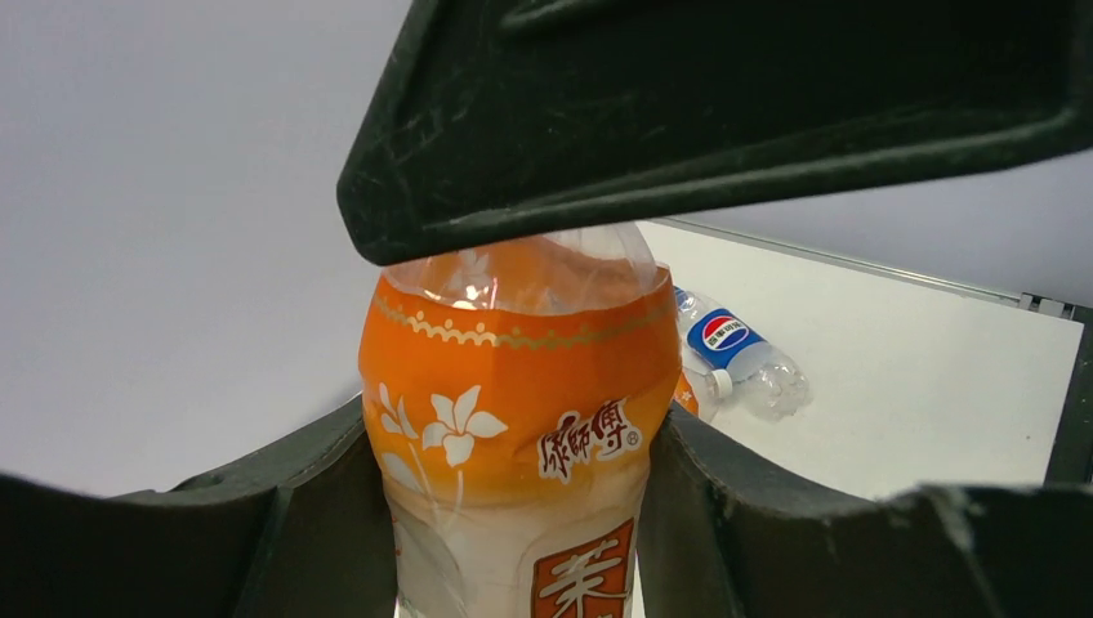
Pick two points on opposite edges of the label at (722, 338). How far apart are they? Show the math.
Real span ≈ 6.5 cm
Edges: (705, 360), (739, 319)
Span in pixels = √((739 − 705)² + (360 − 319)²) = 53 px
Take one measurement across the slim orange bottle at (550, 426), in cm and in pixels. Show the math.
Real span ≈ 4.9 cm
Edges: (371, 441), (663, 417)
Span in pixels = √((663 − 371)² + (441 − 417)²) = 293 px
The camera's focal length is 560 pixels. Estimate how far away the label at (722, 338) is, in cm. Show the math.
Distance = focal length × real span ÷ span in pixels = 560 × 6.5 ÷ 53 = 68.7 cm
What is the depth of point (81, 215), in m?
0.485
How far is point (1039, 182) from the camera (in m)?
0.628
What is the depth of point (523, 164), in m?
0.065
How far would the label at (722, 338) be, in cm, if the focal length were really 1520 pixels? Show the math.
Distance = focal length × real span ÷ span in pixels = 1520 × 6.5 ÷ 53 = 186.4 cm
